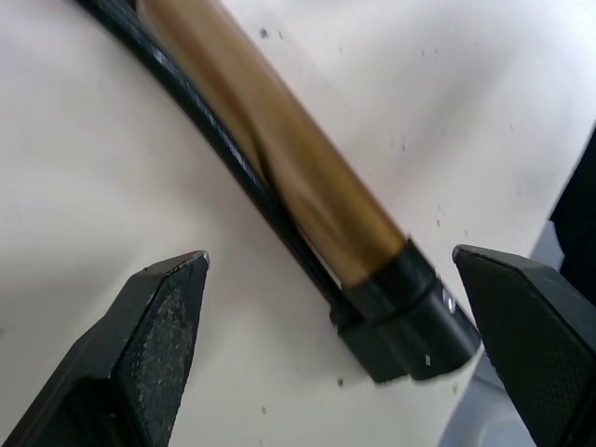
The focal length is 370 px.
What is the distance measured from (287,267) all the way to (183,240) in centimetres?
4.1

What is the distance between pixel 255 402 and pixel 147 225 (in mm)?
71

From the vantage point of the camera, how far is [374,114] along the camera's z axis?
0.195 meters

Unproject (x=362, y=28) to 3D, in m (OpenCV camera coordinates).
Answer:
(0.037, -0.115, 0.213)

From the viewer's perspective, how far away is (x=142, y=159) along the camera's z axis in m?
0.136

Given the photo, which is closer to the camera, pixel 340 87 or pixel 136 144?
pixel 136 144

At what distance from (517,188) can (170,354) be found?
0.727 feet

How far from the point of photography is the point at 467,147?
215 mm

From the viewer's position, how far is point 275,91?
0.419 feet

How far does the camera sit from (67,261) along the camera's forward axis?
0.382 ft

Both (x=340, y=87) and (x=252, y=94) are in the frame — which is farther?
(x=340, y=87)

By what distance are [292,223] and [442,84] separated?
0.154 metres

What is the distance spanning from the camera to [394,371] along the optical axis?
13.4cm

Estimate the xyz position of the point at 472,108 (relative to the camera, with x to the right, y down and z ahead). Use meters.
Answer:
(0.108, -0.073, 0.229)

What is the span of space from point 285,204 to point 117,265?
59 millimetres

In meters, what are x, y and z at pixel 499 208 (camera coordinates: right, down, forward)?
(0.115, -0.010, 0.210)

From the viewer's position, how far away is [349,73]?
0.197 meters

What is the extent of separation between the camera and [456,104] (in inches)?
8.82

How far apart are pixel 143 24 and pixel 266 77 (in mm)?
51

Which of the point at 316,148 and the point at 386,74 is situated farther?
the point at 386,74

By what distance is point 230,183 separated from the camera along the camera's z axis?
14.8 cm
